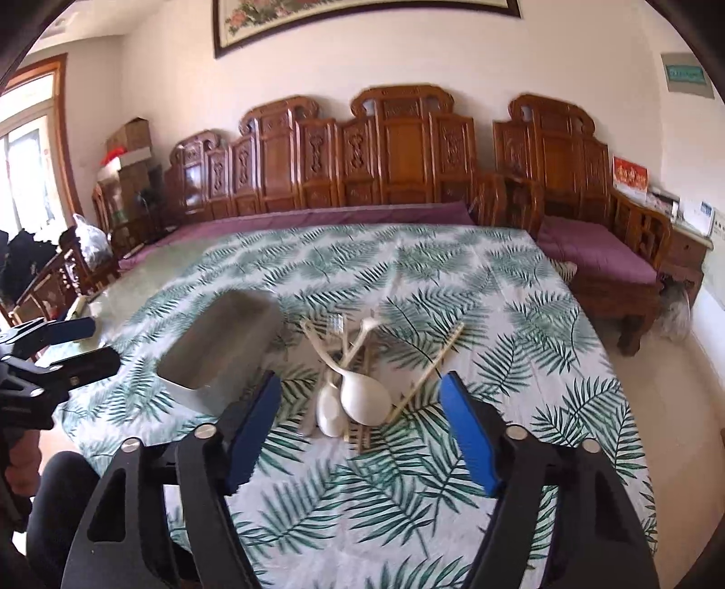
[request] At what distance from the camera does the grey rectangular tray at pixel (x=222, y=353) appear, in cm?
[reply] 39.3 centimeters.
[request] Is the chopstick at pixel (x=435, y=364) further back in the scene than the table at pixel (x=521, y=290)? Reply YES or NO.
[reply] NO.
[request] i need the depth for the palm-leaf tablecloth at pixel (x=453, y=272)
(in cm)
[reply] 52.5 centimeters.
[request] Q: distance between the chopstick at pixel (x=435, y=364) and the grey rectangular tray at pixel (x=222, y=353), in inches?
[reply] 12.4 inches.
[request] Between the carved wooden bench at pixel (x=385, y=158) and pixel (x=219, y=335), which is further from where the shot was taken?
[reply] The carved wooden bench at pixel (x=385, y=158).
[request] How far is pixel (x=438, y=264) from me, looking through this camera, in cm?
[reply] 55.3 centimeters.
